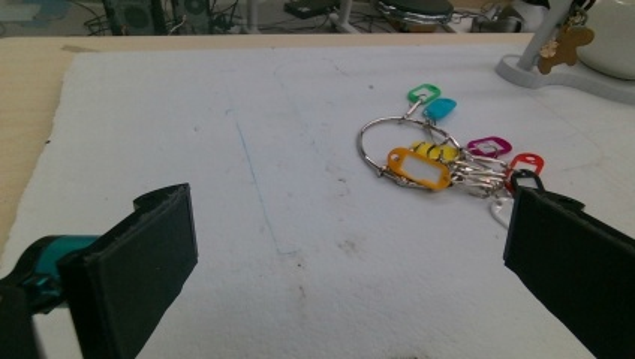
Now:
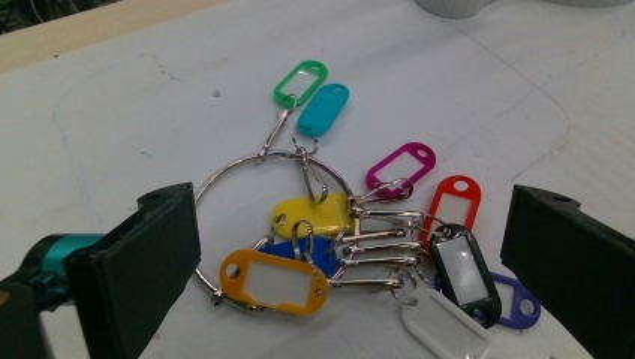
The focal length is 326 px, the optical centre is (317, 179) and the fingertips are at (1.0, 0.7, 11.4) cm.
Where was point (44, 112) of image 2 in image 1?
[268, 71]
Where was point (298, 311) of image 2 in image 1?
[432, 186]
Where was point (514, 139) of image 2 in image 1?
[564, 153]
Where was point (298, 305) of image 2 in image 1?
[432, 183]
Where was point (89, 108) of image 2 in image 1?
[295, 75]
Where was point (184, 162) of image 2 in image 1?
[353, 112]
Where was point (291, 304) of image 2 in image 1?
[428, 181]
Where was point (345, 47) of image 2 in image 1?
[451, 84]
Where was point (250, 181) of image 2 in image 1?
[395, 130]
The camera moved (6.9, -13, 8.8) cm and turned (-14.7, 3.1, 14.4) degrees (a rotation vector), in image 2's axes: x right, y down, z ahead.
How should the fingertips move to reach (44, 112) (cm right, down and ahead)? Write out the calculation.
In image 1: (268, 71)
Lens distortion: small
Corrected for the turn = (268, 71) rotated by (14.7, -3.1, -14.4) degrees = (202, -13)
Shift in x = 202 - 44 = 158 px
Pixels from centre = 202 - 317 = -115 px
Depth = (focal length * move right - pixels from centre * move ahead) / shift = (326 * 6.9 - (-115) * 8.8) / 158 = (2249.4 - (-1012)) / 158 = 3261.4 / 158 = 20.6 cm
Right of the camera ~ -17.5 cm
Down from the camera ~ -4.3 cm
Offset = (right, down, depth) - fingertips = (-17.5, -4.3, 20.6) - (1.0, 0.7, 11.4) = (-18.5, -5.0, 9.2) cm
If I closed now, would that point be between the fingertips? no
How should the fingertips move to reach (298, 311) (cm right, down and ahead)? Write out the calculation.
In image 1: (432, 186)
Lens distortion: small
Corrected for the turn = (432, 186) rotated by (14.7, -3.1, -14.4) degrees = (404, 75)
Shift in y = 75 - 311 = -236 px
Pixels from centre = 75 - 179 = -104 px
Depth = (focal length * move down - pixels from centre * move ahead) / shift = (326 * (-13) - (-104) * 8.8) / (-236) = (-4238 - (-915.2)) / (-236) = -3322.8 / (-236) = 14.1 cm
Right of the camera = (x - centre x) * depth / focal length = (298 - 317) * 14.1 / 326 = -0.8 cm
Down from the camera = (y - centre y) * depth / focal length = (311 - 179) * 14.1 / 326 = 5.7 cm
Offset = (right, down, depth) - fingertips = (-0.8, 5.7, 14.1) - (1.0, 0.7, 11.4) = (-1.8, 5.0, 2.7) cm
If I closed now, would that point be between the fingertips? no
